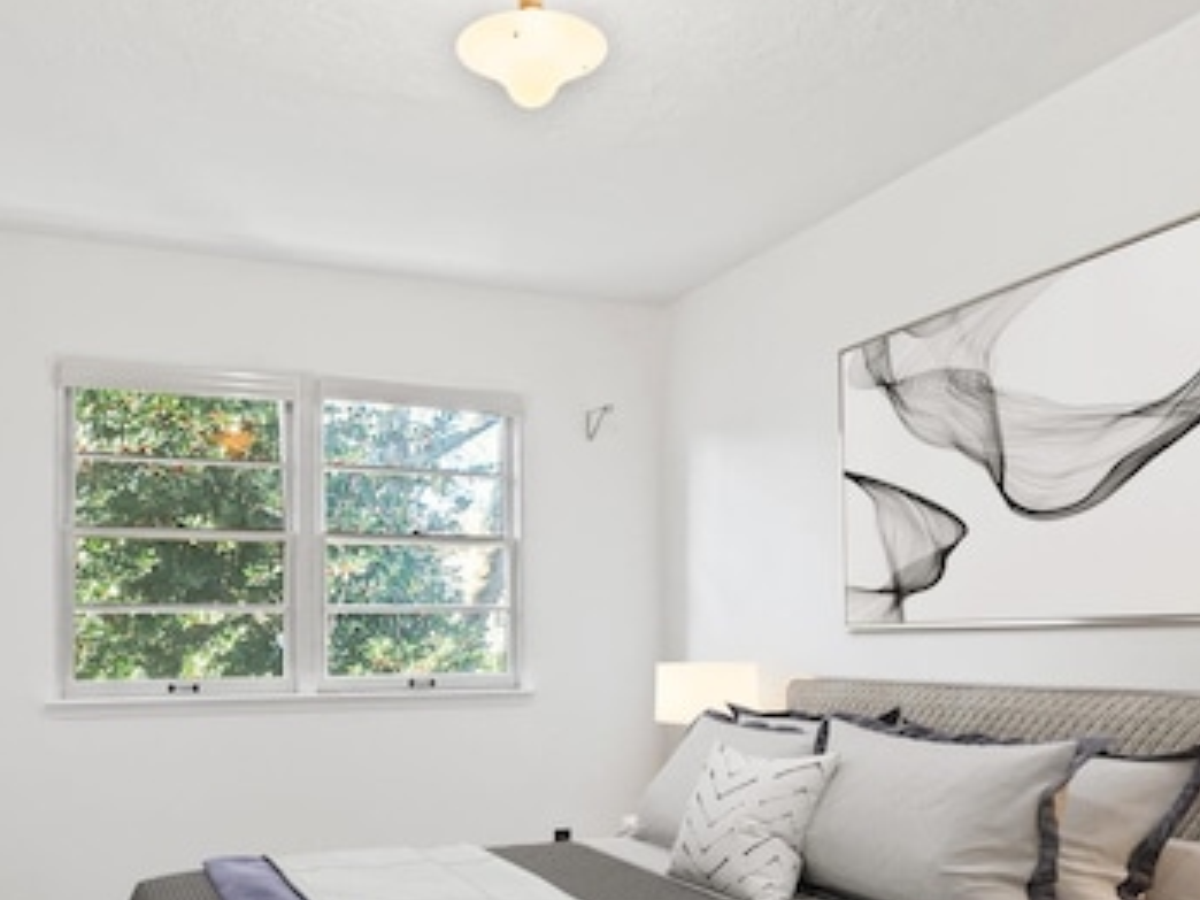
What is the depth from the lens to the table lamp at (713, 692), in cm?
430.9
